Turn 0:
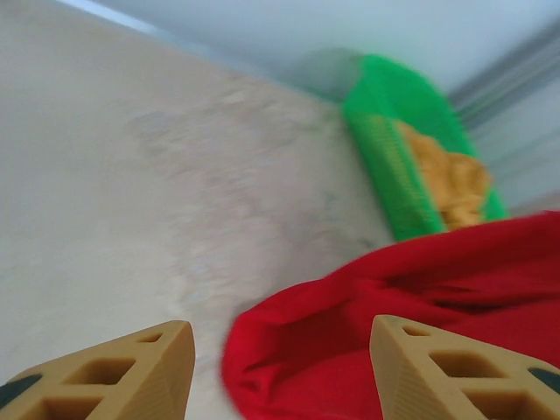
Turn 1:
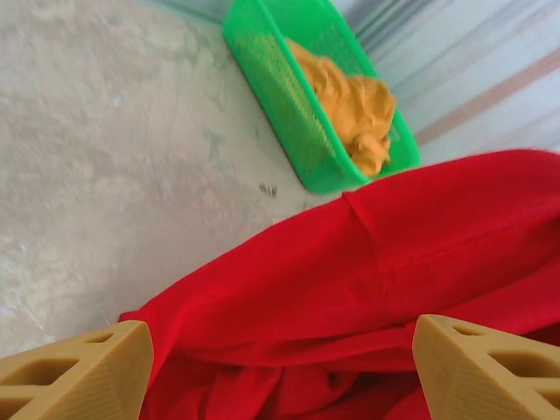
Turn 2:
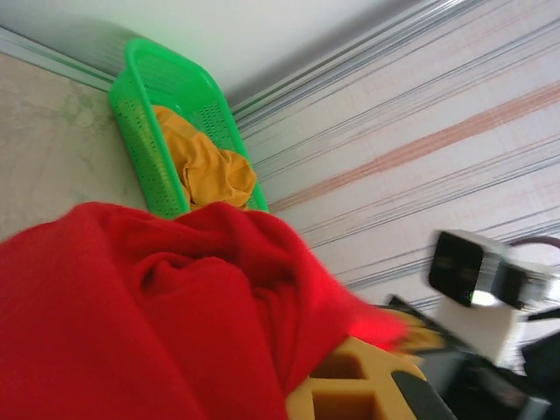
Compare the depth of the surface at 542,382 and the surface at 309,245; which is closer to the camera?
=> the surface at 542,382
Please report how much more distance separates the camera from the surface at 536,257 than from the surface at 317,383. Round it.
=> roughly 55 centimetres
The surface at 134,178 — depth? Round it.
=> roughly 56 centimetres
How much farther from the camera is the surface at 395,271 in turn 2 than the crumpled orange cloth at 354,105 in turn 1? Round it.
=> 17 centimetres
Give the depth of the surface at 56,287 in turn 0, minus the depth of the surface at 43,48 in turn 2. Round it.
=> -24 centimetres
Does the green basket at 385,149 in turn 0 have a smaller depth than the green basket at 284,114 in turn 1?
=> no
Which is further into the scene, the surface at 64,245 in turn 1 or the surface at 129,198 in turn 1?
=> the surface at 129,198 in turn 1
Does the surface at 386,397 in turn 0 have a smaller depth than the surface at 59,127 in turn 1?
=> yes
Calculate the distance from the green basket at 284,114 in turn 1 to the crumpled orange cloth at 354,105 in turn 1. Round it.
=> roughly 14 centimetres
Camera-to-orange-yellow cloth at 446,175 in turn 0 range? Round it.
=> roughly 61 centimetres
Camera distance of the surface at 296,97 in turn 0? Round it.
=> roughly 58 centimetres
